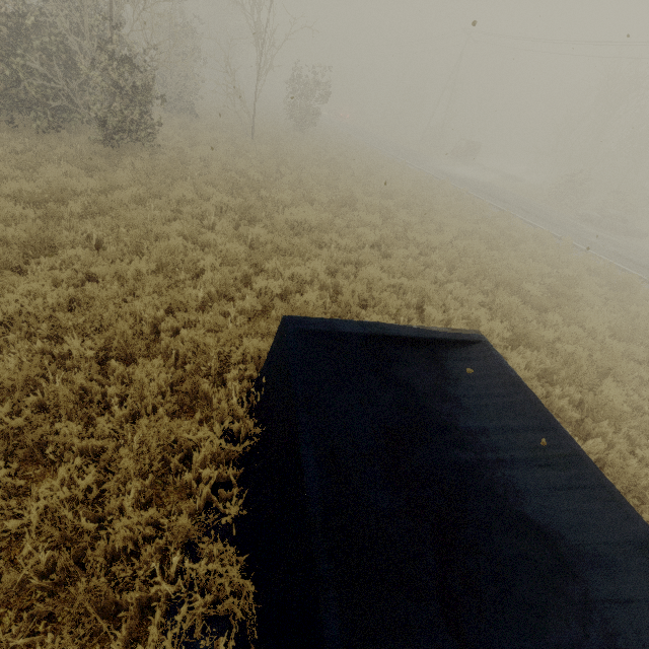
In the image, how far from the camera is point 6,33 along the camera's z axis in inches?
379

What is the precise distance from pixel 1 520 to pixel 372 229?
423 inches

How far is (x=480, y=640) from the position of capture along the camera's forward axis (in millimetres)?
2156

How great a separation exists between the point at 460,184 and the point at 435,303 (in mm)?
19912

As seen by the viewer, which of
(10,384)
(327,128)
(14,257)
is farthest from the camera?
(327,128)

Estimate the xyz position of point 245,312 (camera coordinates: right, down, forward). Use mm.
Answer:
(-1484, -220, 6129)

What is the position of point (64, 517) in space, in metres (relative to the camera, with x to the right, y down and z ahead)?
(-2.30, 1.71, 2.87)

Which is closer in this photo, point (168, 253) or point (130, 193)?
point (168, 253)

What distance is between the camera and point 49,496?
2711 millimetres

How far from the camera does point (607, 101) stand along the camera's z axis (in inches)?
1003

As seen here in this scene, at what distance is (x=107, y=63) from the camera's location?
32.7 feet

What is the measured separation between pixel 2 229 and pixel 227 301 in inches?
176

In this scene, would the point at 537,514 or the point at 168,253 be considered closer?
the point at 537,514

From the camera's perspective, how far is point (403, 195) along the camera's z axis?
52.0 feet

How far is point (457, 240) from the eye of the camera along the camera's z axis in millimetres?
12039

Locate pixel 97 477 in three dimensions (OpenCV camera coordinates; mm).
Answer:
(-2307, 1553, 3303)

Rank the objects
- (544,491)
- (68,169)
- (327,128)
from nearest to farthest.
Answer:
(544,491), (68,169), (327,128)

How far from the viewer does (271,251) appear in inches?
310

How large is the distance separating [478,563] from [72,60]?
16.7 meters

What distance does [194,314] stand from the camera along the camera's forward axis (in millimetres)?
5391
